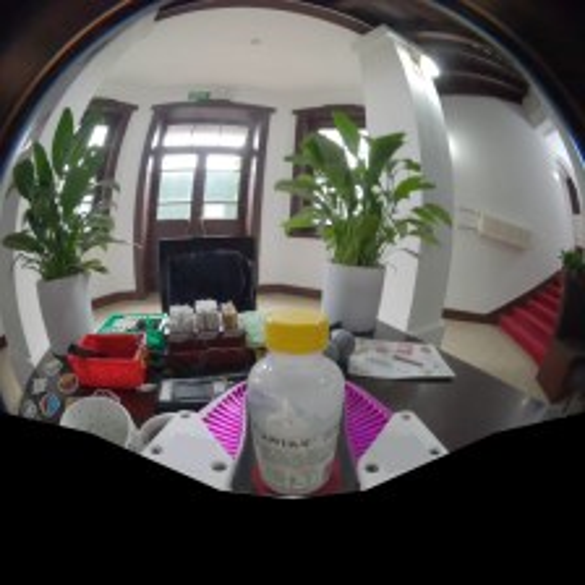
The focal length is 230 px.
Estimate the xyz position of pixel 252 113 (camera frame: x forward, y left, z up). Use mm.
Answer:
(2622, 625, 2698)

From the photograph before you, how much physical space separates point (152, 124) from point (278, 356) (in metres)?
3.784

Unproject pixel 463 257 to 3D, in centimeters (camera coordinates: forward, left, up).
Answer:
(240.8, -229.1, 46.3)

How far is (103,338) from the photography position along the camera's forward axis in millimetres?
287

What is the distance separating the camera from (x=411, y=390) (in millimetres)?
311

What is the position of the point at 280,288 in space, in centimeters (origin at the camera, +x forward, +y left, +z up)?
(352.8, 19.3, 4.8)

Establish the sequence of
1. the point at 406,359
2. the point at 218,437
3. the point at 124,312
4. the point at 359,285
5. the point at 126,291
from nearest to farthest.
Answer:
the point at 218,437 → the point at 406,359 → the point at 359,285 → the point at 124,312 → the point at 126,291

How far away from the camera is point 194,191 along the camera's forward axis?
2.967 meters

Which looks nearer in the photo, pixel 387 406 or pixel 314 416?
pixel 314 416

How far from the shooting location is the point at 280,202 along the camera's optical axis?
3.174 m

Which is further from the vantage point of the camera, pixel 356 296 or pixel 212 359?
pixel 356 296

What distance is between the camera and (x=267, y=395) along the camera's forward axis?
102 millimetres

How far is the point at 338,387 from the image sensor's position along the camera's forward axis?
0.107 metres

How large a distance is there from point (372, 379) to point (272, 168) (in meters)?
3.307

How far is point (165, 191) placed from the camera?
2811 mm

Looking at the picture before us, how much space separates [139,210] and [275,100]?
2.635 meters

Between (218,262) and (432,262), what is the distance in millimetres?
1108

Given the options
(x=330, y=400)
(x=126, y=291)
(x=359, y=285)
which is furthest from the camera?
(x=126, y=291)

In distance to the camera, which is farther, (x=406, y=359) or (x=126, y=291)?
(x=126, y=291)

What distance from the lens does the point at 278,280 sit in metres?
3.503

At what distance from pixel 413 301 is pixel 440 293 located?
0.300m

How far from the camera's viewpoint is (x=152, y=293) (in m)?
3.096

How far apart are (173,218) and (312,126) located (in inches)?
102.04
